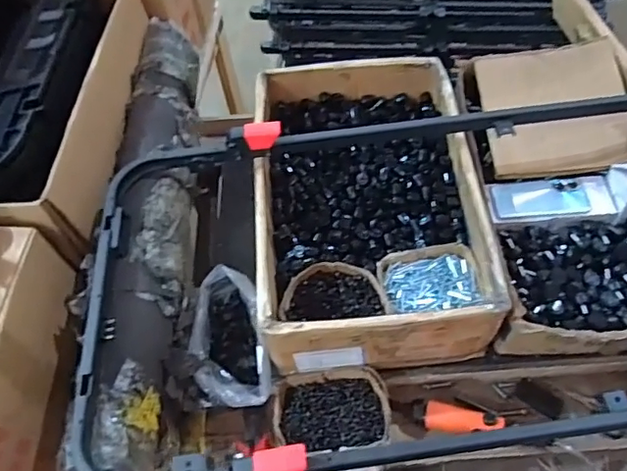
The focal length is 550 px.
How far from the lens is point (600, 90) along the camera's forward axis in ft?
3.202

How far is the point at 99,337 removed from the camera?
28.10 inches

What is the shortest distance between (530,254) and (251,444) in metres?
0.538

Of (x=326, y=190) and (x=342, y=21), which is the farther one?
(x=342, y=21)

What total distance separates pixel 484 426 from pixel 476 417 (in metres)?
0.019

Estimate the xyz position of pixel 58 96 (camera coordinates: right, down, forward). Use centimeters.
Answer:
(-38.8, -21.4, 85.1)

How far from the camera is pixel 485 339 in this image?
0.790 metres

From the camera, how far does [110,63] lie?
37.16 inches

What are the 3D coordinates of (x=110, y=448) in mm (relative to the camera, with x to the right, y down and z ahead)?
(-241, 254, 675)

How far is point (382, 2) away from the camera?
167.8 centimetres

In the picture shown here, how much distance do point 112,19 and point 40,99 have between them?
223 mm

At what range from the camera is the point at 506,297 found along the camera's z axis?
0.744 m

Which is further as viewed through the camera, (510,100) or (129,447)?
(510,100)

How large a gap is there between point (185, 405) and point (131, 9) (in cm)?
72.7

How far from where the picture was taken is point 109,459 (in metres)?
0.671

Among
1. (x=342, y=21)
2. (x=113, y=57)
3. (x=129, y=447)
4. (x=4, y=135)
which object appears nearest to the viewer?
(x=129, y=447)

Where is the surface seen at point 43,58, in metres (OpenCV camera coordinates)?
(-0.436, -0.289, 0.903)

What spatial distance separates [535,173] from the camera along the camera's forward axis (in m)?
0.969

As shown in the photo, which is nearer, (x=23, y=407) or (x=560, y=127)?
(x=23, y=407)

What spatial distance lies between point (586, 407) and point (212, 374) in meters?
0.586

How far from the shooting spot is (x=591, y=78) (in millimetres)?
986

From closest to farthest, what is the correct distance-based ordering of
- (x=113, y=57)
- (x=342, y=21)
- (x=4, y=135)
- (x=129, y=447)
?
1. (x=129, y=447)
2. (x=4, y=135)
3. (x=113, y=57)
4. (x=342, y=21)

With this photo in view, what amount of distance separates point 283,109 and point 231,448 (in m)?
0.604
